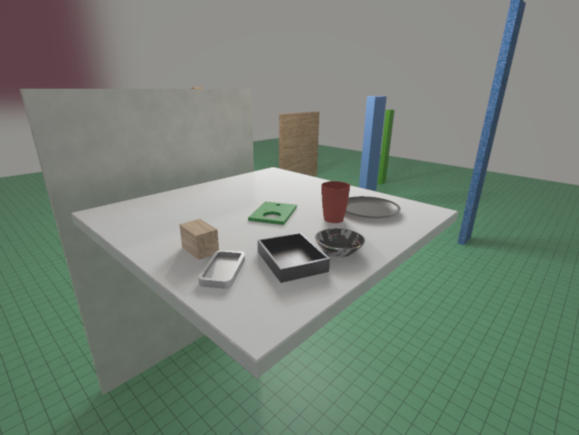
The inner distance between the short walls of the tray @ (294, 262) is 4.6 in.
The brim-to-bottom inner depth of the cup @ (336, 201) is 3.4 in.
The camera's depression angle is 22°.
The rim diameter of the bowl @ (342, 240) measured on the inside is 3.7 in.
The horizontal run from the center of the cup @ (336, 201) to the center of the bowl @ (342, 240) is 6.6 in.
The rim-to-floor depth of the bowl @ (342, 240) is 1.0 in.
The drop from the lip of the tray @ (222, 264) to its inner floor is 0.3 in.
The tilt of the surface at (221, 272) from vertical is 90°.
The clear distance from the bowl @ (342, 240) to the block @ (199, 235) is 7.5 in.
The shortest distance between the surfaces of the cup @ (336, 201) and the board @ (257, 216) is 3.2 in.
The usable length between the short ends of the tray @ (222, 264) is 3.7 in.
